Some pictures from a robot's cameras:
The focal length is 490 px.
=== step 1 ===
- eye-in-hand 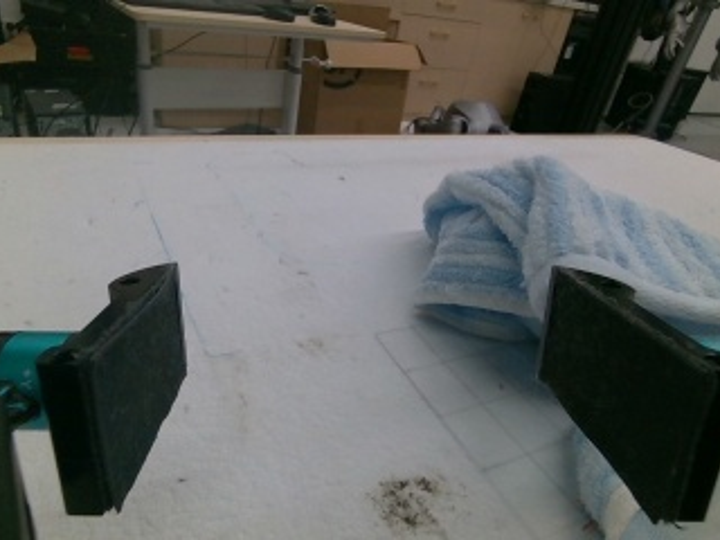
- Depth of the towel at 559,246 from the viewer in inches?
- 7.6 inches
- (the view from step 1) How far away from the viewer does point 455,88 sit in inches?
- 117.5 inches
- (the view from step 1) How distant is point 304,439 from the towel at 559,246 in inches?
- 4.7 inches
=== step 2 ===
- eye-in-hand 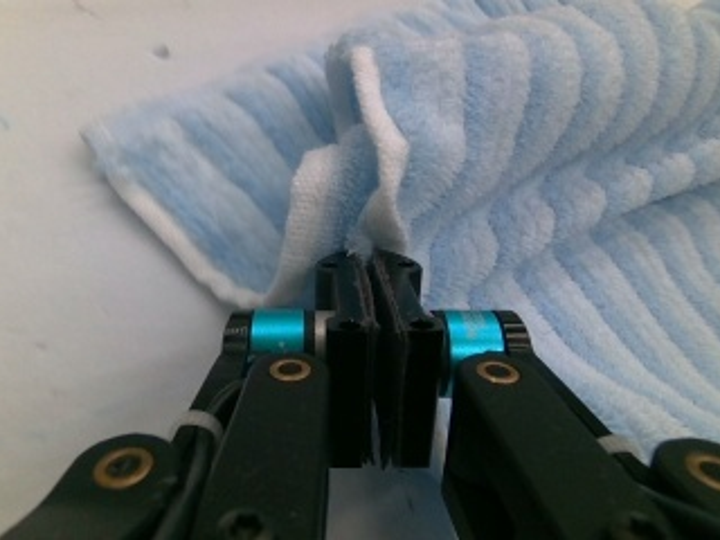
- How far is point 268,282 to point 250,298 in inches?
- 0.3 inches
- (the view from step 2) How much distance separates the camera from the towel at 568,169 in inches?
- 6.0 inches
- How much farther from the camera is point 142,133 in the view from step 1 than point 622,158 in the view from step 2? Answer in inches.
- 61.0 inches
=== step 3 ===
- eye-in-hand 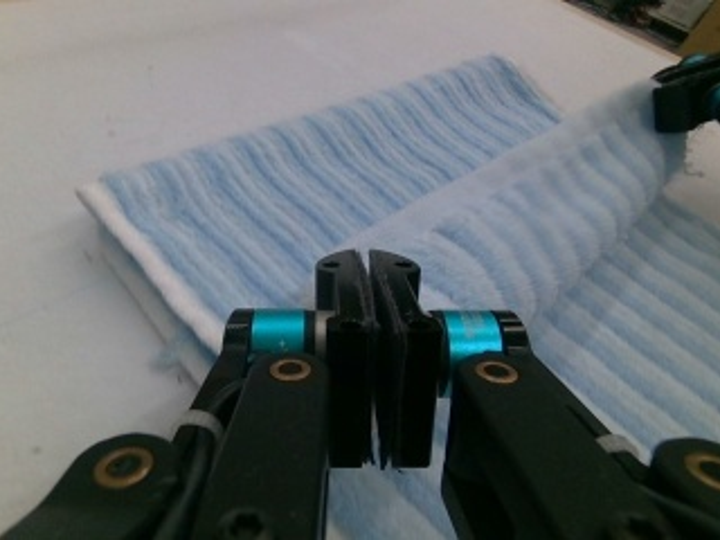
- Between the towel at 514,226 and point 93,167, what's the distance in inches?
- 6.4 inches
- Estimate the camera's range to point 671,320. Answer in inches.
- 8.5 inches
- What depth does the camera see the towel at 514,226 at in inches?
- 7.1 inches
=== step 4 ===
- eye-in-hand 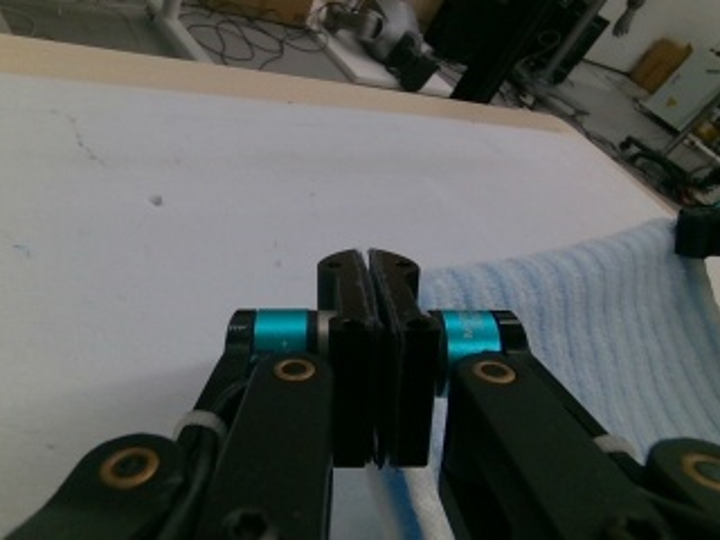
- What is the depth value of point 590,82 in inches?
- 165.5 inches
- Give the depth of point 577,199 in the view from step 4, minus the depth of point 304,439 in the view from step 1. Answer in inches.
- 10.9 inches
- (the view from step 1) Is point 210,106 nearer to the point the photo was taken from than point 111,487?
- no
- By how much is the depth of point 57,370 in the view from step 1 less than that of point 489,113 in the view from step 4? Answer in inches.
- 18.1 inches
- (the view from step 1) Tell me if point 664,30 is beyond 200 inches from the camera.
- no
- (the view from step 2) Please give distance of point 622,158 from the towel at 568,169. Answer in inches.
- 1.1 inches
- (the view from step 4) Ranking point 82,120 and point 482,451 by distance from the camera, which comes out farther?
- point 82,120
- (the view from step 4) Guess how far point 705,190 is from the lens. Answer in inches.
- 121.2 inches
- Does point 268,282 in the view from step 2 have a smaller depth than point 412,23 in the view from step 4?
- yes
